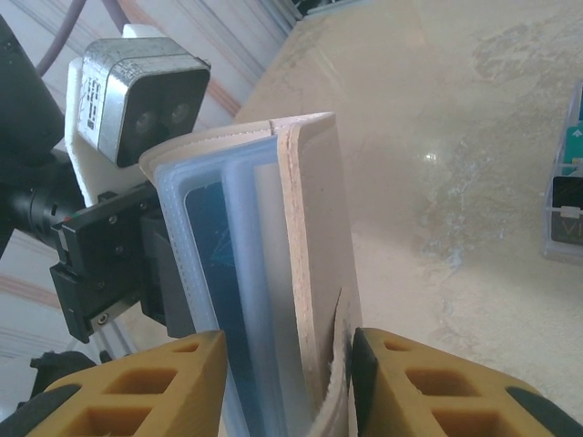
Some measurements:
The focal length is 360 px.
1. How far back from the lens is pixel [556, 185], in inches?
It's about 9.9 inches away.
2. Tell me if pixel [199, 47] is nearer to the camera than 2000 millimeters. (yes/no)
yes
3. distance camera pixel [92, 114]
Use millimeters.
That's 137 millimeters.
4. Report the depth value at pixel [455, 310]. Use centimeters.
29.8 centimeters or so.
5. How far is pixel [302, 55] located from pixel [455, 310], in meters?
Around 0.568 meters.
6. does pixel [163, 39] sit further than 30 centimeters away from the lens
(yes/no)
no
